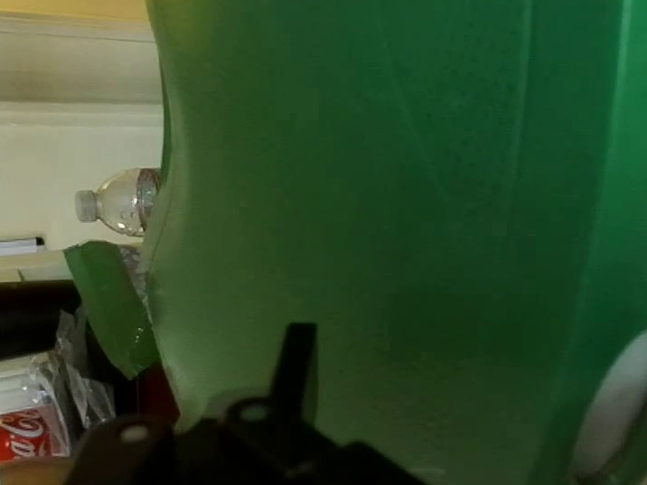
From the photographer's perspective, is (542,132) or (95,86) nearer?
(542,132)

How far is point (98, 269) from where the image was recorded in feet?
1.87

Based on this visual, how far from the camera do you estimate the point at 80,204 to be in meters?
0.60

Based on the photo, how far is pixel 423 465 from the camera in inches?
6.07

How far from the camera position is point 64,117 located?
183.3 cm

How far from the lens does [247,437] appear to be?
10.7cm

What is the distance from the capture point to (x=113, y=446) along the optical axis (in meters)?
0.10

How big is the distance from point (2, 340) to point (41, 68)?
1267 mm

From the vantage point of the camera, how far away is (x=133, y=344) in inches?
20.83

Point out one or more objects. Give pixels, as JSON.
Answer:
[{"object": "lid", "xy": [398, 172]}]

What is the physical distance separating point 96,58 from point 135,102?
0.16 m

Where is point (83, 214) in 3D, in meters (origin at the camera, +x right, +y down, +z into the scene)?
(-0.211, -0.024, 0.604)

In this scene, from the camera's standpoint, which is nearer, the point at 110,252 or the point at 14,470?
the point at 14,470

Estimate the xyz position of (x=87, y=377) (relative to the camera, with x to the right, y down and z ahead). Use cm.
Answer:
(-21.7, 12.5, 62.2)

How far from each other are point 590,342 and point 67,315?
66.0cm

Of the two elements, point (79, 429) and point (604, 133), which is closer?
point (604, 133)

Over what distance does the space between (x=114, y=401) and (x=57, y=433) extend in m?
0.11

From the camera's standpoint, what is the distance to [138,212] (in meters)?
0.62
